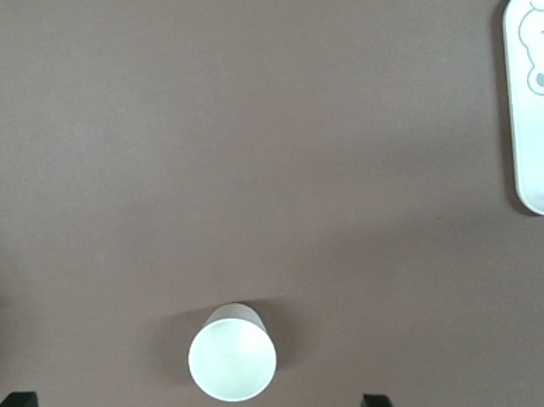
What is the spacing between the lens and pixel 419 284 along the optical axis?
1.841ft

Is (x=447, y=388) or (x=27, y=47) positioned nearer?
(x=27, y=47)

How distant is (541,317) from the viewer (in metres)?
0.57

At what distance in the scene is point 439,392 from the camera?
1.886 ft

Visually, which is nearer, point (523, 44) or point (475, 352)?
point (523, 44)

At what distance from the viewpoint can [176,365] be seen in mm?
555

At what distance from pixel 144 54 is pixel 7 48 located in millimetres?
132

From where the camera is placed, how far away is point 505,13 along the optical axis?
0.53 m

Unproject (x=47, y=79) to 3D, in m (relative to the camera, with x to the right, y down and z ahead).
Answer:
(-0.219, -0.121, 0.517)

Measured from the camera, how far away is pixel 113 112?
0.52m

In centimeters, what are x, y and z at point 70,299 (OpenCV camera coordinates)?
(-20.6, 9.8, 54.1)

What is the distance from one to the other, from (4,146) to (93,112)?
0.10m

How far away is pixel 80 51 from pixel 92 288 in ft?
0.77

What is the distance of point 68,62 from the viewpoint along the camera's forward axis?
51.6 cm

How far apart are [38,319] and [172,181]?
7.85 inches

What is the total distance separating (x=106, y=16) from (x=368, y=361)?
1.420 feet

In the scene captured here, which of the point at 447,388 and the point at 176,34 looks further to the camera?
the point at 447,388

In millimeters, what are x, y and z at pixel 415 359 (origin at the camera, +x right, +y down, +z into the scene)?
(147, 162, 570)

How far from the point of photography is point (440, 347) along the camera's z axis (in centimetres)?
57.0

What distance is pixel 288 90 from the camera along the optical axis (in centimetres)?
53.3

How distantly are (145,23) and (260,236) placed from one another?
23.5 centimetres
